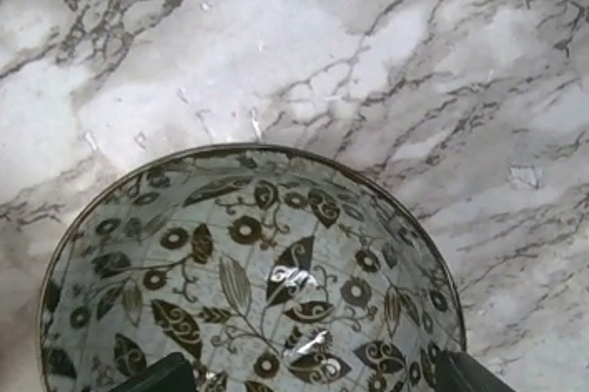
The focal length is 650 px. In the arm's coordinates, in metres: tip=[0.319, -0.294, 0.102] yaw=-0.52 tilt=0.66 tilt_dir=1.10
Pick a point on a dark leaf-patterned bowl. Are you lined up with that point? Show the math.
Dark leaf-patterned bowl: at (260, 261)
Spot straight below the gripper: (328, 305)
Error right in the picture ≈ -0.020 m
Error up in the picture ≈ 0.014 m
Picture right, in the arm's axes = (cos(yaw), sin(yaw)) = (cos(-0.52), sin(-0.52)) = (0.868, -0.497)
Picture up, in the arm's axes = (-sin(yaw), cos(yaw)) = (0.497, 0.868)
Move = error right × picture right + error up × picture up = -0.020 × (0.868, -0.497) + 0.014 × (0.497, 0.868) = (-0.010, 0.022) m
Goal = tip + move = (0.319, -0.294) + (-0.010, 0.022) = (0.309, -0.272) m
Distance to move = √((-0.010)² + 0.022²) = 0.024 m
Lined up (within 0.02 m)? 0.024 ≥ 0.02, so no
